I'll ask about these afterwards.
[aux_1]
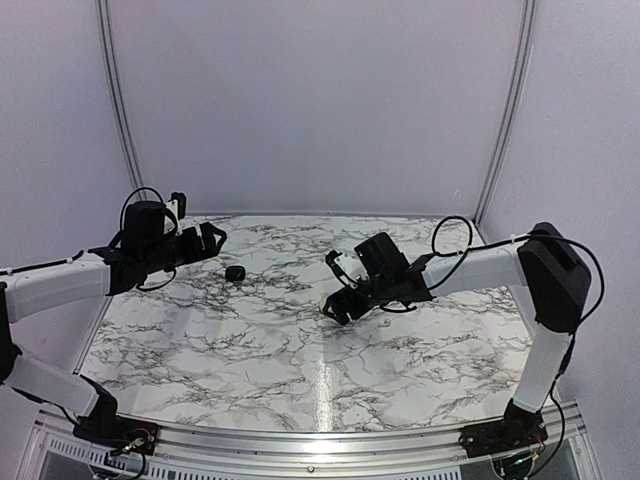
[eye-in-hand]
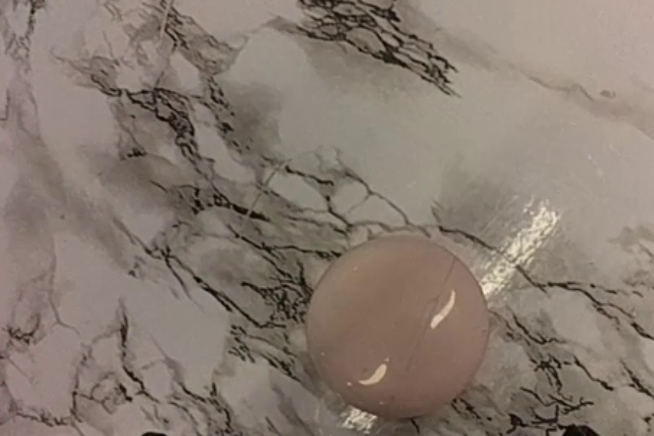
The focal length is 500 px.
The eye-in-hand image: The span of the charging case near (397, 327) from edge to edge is 5 cm.
